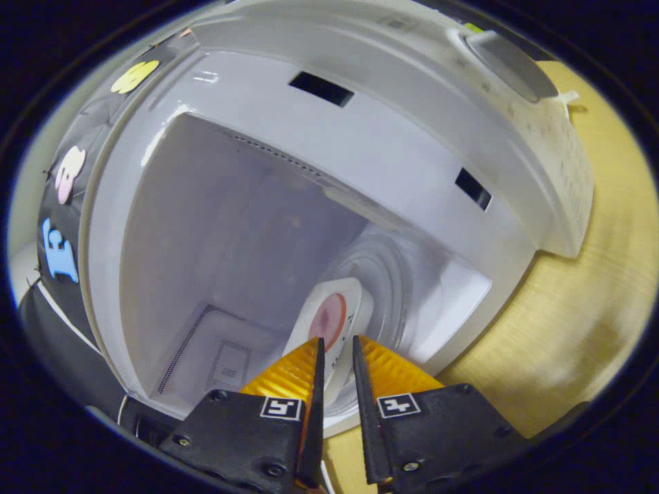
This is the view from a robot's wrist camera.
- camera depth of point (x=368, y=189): 73 millimeters
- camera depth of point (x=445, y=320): 116 millimeters
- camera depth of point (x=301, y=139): 64 millimeters
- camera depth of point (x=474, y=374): 104 millimeters
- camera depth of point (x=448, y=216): 79 millimeters
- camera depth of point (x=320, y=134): 64 millimeters
